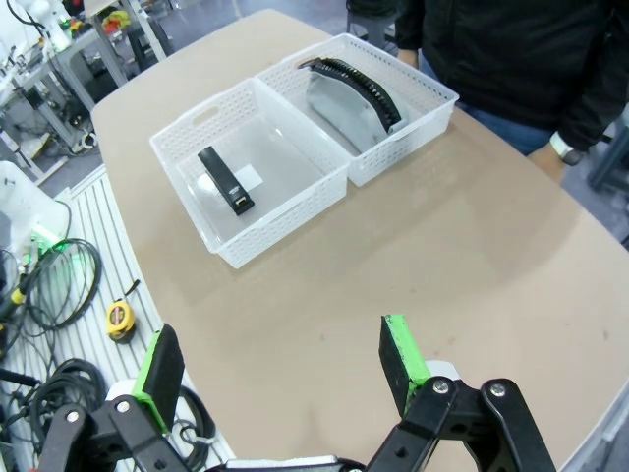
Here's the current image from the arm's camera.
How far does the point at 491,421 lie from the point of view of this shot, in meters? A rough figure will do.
0.08 m
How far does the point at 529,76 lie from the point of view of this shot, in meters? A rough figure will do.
0.44 m
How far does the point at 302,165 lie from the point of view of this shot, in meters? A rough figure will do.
0.56 m
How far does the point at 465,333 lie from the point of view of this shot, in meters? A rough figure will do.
0.39 m
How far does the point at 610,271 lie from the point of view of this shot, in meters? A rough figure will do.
0.35 m
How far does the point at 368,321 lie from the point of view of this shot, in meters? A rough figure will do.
0.43 m
